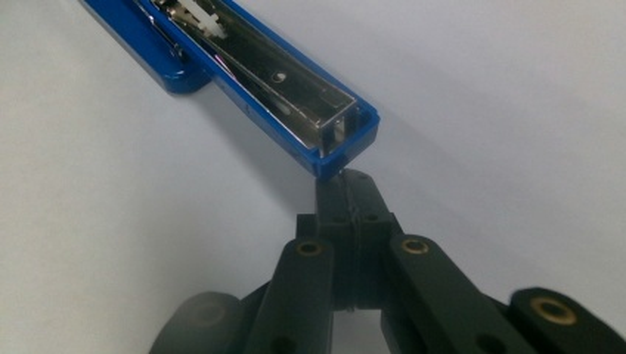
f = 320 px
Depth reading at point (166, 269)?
117 mm.

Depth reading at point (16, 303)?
114 mm.

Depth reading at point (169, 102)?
144 mm.

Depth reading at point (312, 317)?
52 mm.

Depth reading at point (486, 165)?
129 mm.

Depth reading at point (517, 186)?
126 mm.

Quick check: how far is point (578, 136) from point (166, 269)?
172 mm.

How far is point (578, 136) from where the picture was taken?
132 mm.

